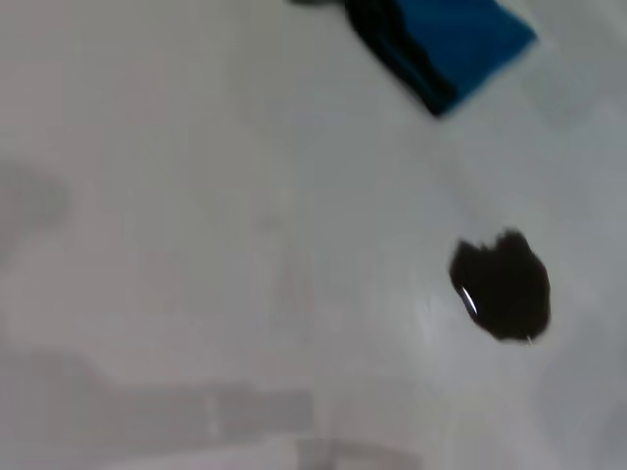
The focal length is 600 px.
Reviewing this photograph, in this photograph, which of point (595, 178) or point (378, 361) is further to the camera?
point (595, 178)

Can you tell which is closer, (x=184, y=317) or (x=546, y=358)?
(x=184, y=317)

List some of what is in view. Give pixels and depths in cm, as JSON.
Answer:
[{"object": "rag", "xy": [451, 39], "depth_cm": 42.8}, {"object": "stain", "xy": [501, 286], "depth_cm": 38.3}]

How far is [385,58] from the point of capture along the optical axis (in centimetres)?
40.0

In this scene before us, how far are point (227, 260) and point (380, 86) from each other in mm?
161

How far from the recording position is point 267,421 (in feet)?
0.992

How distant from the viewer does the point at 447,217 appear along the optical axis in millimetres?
382

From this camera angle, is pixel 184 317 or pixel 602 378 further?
pixel 602 378

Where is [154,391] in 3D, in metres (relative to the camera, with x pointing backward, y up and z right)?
(-0.286, -0.073, -0.073)

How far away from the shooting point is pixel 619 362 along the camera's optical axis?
1.332 feet

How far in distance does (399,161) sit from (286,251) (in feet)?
0.335

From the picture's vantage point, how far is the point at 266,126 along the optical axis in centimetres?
35.3

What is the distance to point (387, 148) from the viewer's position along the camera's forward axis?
379 mm

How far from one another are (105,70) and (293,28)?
12.4 cm

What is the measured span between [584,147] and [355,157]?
196 mm

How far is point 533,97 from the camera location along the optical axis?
45.1 centimetres

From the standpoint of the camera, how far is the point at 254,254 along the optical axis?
1.063 feet

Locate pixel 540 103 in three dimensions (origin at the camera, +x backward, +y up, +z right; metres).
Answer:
(-0.451, 0.101, 0.175)
